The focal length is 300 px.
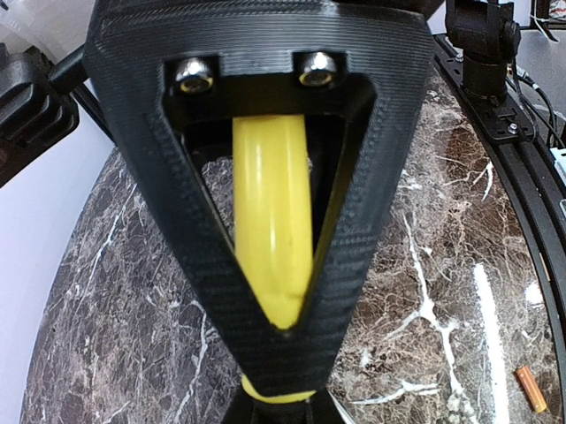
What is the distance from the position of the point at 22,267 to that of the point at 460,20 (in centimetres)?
76.6

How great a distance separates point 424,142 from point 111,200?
1.726 ft

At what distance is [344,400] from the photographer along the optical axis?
211mm

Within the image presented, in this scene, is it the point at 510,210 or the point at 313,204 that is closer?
the point at 313,204

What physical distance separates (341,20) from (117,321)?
0.411 meters

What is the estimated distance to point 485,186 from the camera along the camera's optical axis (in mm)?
266

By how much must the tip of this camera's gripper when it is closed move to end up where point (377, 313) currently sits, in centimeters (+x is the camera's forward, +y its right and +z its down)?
(15.2, 8.6, 3.3)

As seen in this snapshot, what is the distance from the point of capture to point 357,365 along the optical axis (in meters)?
0.224

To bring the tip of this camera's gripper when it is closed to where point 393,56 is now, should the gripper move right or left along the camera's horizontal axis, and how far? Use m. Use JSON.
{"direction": "right", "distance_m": 0.019}

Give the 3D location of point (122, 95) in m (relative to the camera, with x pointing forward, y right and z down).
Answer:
(0.045, -0.026, -0.020)

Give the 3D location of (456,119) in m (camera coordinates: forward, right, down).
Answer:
(0.330, 0.233, -0.120)

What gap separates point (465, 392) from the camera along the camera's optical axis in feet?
0.577

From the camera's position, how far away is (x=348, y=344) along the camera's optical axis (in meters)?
0.238

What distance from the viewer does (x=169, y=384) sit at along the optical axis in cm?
27.0

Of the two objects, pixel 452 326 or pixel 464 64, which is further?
pixel 464 64

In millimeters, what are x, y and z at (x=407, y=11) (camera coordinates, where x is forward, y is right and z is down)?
(45, 25, -38)

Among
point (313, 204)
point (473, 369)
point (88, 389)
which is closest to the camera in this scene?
point (313, 204)

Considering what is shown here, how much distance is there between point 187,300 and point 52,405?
0.291 m

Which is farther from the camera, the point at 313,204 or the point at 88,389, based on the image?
the point at 88,389

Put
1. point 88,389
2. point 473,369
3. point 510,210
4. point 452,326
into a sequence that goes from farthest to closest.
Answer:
point 88,389
point 510,210
point 452,326
point 473,369

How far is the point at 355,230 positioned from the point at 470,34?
1.124 feet

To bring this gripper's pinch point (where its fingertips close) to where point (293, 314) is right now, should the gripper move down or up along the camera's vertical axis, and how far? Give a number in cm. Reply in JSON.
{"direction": "up", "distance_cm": 3.4}

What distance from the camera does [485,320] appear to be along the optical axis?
200 millimetres

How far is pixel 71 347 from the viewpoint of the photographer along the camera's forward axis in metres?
0.347

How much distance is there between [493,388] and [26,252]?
70.0 cm

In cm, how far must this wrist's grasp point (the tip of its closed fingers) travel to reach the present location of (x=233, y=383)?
19.5

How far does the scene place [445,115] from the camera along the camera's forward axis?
1.117ft
